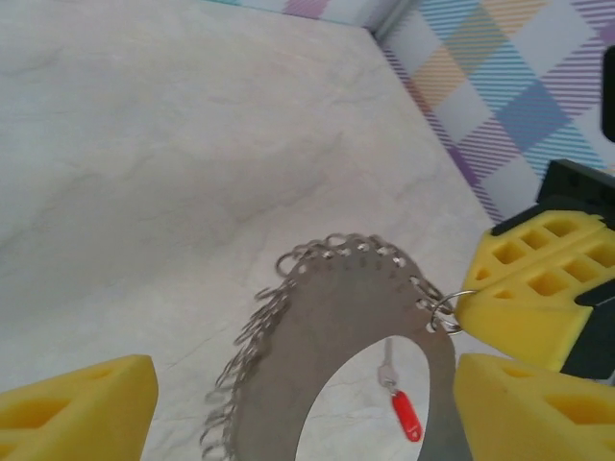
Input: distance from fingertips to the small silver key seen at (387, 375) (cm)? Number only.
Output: 33.2
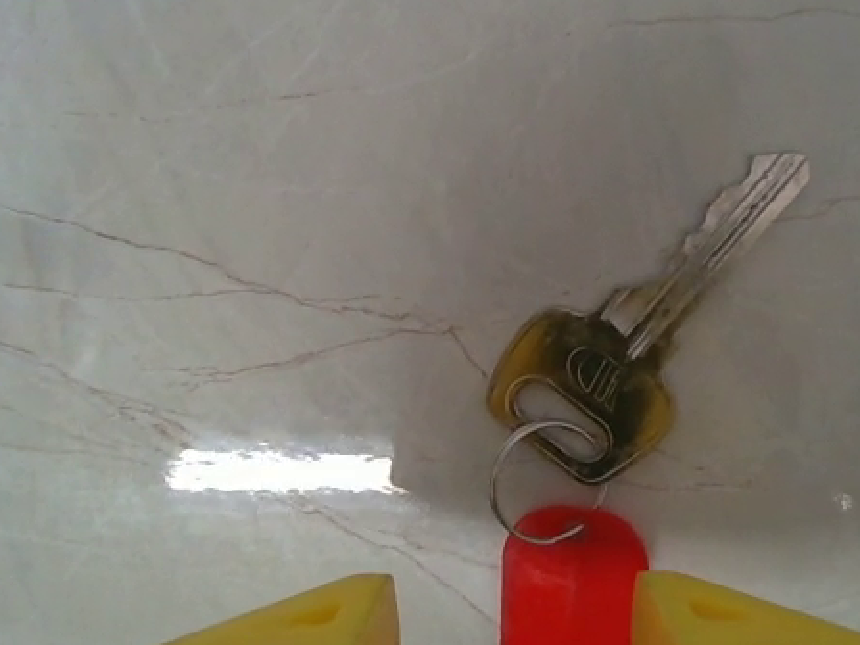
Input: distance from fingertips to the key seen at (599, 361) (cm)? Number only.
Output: 3.5
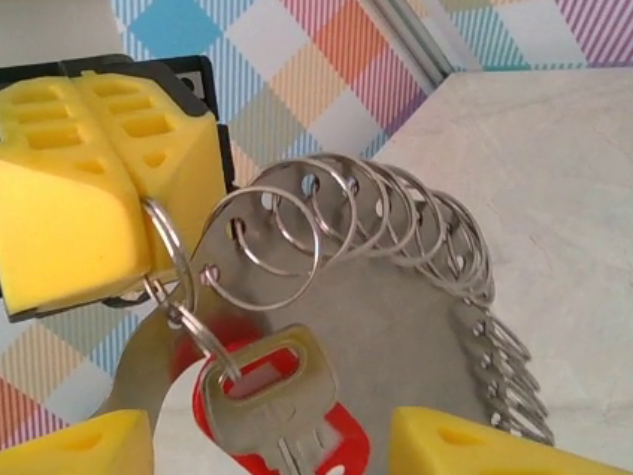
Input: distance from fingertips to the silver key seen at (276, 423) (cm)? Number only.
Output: 1.4
